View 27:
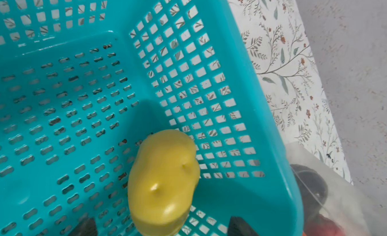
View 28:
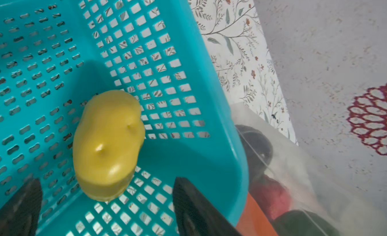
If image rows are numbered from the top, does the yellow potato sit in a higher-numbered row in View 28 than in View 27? no
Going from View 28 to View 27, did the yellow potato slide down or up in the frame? down
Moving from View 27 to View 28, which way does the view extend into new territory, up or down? down
